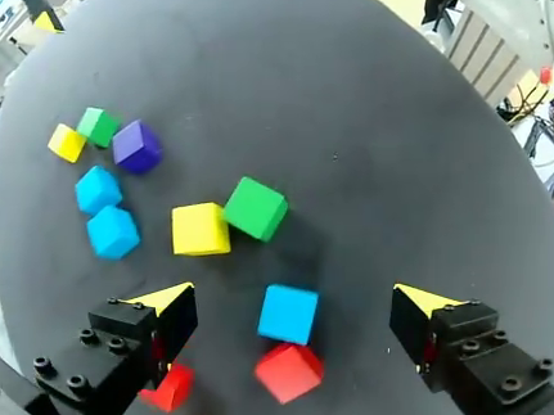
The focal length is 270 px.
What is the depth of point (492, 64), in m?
0.376
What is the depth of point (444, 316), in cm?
6.6
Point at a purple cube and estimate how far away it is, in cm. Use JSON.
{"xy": [135, 145], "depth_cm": 18.9}
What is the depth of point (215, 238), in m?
0.164
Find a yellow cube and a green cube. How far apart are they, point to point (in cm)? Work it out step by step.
Yellow cube: at (198, 225), depth: about 16.6 cm
Green cube: at (256, 208), depth: about 16.5 cm
Gap across the image: about 4.0 cm
Depth gap = 16.6 - 16.5 = 0.1 cm
Straight-line distance = sqrt(gap across the image^2 + depth gap^2) = sqrt(4.0^2 + 0.1^2) = 4.0 cm
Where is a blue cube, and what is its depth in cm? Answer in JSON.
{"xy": [287, 317], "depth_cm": 14.5}
